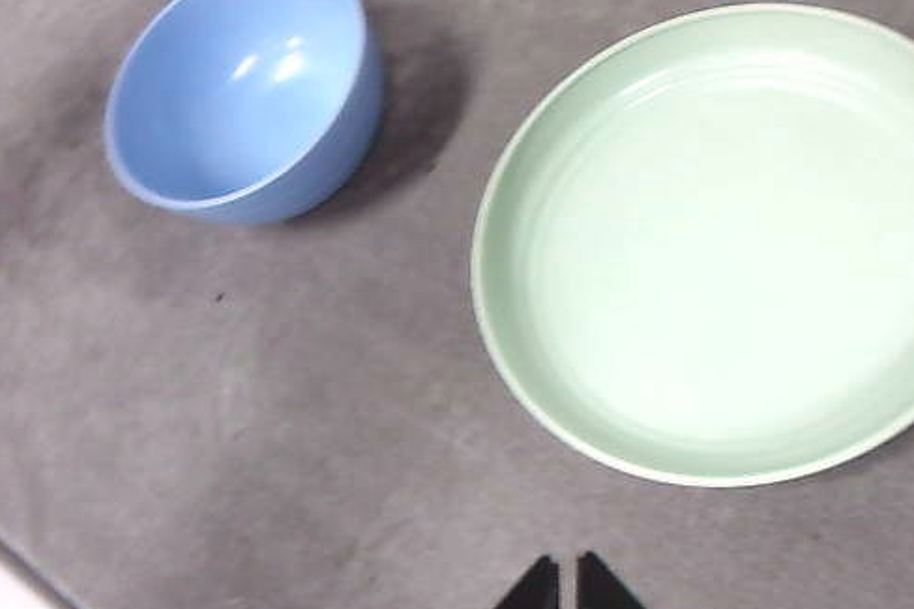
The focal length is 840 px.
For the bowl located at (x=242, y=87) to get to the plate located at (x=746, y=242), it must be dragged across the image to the right.
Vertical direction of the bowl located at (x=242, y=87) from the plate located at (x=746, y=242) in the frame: up
